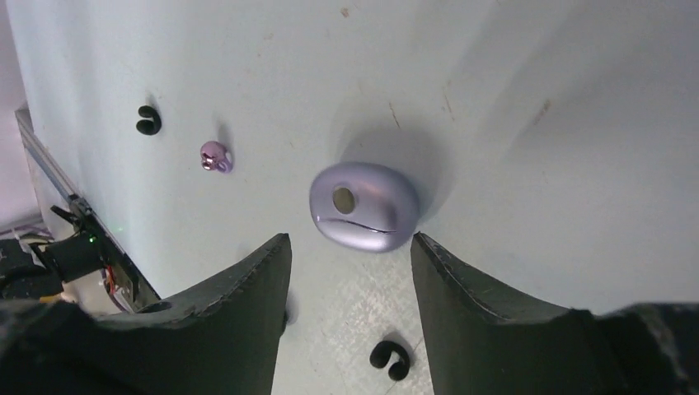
Estimate how far the surface at (516, 145) lies from the surface at (327, 371) in the physical scene. In metres, please. Round it.
Answer: They're about 0.24 m apart.
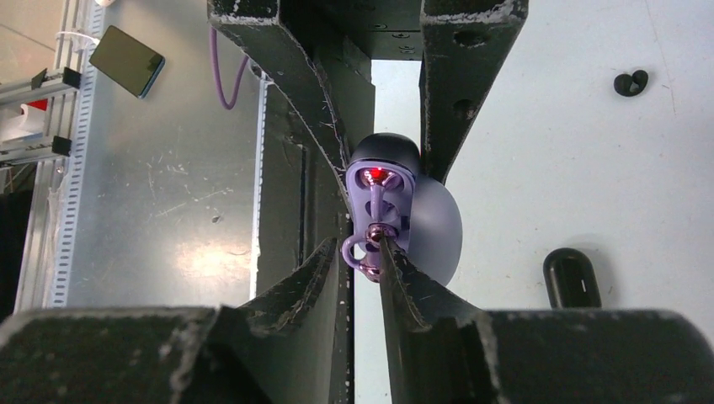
Estimate how far the surface at (306, 131) lies from the surface at (666, 57) in the physical scene. In metres, please. Round it.
Answer: They're about 0.37 m apart.
